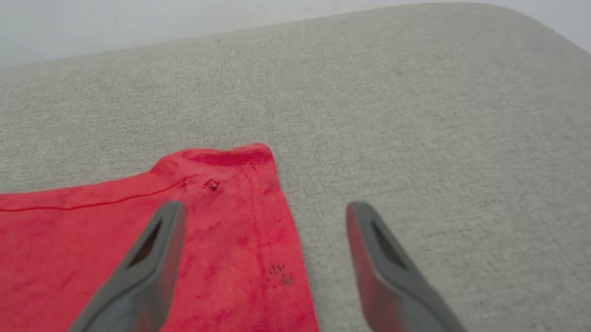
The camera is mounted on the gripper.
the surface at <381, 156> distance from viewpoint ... 0.219 metres
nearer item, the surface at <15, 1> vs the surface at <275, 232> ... The surface at <275, 232>
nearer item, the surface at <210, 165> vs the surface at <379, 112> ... The surface at <210, 165>
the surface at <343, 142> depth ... 0.227 metres
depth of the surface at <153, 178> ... 0.201 metres
